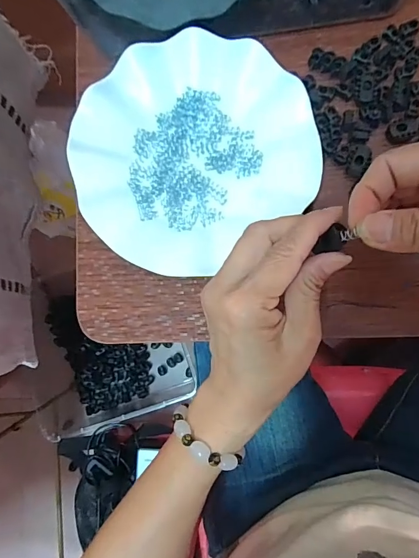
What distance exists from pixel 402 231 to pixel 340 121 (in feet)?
0.505

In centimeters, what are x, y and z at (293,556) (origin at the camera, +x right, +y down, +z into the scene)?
(5.8, 19.1, 24.4)

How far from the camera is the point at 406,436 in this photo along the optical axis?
1.349ft

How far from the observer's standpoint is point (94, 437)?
0.658 meters

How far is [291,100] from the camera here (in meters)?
0.309

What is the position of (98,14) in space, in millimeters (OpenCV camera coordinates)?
(-80, -191, 315)

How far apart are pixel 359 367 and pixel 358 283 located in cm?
27.3

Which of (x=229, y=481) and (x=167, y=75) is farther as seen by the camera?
(x=229, y=481)

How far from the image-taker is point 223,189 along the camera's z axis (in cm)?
32.0

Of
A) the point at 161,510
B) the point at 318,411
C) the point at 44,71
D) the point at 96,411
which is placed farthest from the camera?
the point at 96,411

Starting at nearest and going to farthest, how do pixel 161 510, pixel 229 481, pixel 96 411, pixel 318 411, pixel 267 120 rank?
pixel 161 510 → pixel 267 120 → pixel 229 481 → pixel 318 411 → pixel 96 411

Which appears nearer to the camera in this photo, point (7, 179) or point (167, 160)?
point (167, 160)

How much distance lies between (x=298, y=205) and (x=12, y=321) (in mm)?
347

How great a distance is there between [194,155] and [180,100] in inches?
1.74

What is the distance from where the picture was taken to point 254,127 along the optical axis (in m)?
0.322

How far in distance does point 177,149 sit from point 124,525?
0.952 feet

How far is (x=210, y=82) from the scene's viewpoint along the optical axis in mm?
328

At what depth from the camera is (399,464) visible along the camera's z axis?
401 millimetres

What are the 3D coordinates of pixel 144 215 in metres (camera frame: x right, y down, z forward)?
(-0.050, -0.048, 0.319)

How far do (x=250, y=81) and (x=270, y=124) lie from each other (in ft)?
0.120

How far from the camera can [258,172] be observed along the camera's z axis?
1.045 feet

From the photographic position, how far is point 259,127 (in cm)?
32.0

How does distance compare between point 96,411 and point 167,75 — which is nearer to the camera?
point 167,75
